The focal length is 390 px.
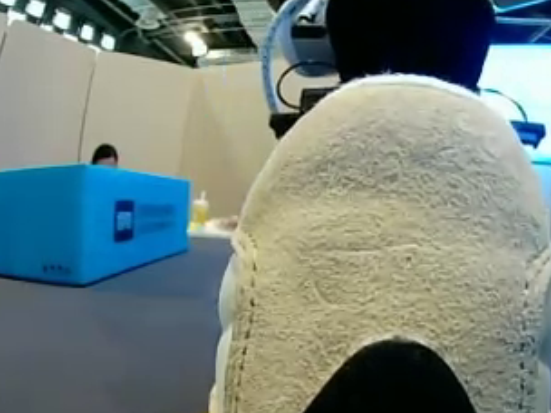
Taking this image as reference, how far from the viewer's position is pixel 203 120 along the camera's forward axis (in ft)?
9.163

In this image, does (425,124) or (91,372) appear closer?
(425,124)

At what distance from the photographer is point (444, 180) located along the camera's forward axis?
0.064 m

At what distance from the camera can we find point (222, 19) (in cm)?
510.5

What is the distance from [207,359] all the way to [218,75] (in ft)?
9.173

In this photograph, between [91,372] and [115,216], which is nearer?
[91,372]

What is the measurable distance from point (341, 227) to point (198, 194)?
2.775 meters

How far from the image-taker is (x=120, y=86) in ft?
8.171

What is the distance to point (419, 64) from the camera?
14.2 centimetres

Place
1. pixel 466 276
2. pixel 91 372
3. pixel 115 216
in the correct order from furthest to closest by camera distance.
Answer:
1. pixel 115 216
2. pixel 91 372
3. pixel 466 276

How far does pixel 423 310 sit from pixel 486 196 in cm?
2.5

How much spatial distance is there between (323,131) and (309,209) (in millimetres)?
16

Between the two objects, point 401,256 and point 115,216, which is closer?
point 401,256

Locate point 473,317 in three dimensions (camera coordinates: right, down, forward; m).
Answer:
(0.032, 0.018, 0.055)

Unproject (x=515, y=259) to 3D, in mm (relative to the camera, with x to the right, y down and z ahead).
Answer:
(42, 9, 58)

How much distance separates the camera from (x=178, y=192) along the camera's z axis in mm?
713

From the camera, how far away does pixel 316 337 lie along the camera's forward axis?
6.1 cm

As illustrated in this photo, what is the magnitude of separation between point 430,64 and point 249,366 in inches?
5.26

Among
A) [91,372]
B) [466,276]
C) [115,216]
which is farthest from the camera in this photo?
[115,216]

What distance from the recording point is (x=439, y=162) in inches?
2.56

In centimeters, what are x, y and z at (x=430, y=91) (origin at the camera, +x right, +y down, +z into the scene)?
(2.9, -2.4, 6.9)

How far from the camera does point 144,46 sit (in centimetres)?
535.2

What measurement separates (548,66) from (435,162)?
79.01 inches
